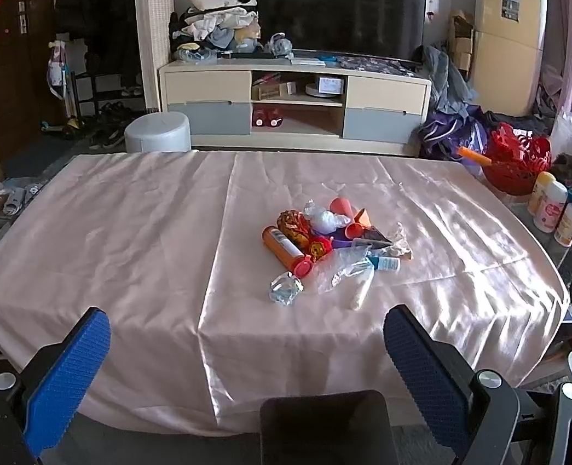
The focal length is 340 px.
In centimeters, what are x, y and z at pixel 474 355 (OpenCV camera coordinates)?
(29.0, 18.7, 43.2)

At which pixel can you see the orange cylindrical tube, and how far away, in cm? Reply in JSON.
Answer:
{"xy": [285, 250], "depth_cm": 46.8}

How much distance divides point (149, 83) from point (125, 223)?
52.55 inches

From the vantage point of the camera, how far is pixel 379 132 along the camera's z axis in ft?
5.856

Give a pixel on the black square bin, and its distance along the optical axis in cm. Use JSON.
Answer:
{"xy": [331, 451], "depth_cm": 39.9}

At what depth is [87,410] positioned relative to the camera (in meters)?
0.447

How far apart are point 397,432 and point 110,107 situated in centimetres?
232.6

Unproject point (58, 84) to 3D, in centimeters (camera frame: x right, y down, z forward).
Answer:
(-152.4, -99.8, 173.8)

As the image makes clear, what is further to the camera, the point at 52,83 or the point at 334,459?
the point at 52,83

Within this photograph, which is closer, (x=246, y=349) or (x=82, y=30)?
(x=246, y=349)

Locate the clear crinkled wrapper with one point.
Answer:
(285, 288)

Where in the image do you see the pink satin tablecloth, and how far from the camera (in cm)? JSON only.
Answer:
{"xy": [138, 245], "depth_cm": 48.6}

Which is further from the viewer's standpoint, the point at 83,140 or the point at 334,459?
the point at 83,140

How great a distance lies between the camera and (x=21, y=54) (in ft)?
5.220

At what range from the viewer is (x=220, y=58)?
1.694 meters

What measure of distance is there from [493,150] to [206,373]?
31.75 inches

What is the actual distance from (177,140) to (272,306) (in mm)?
1202

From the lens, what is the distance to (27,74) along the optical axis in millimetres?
1712

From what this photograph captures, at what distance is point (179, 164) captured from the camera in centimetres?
72.3

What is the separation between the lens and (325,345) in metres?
0.394

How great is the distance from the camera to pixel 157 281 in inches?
16.90
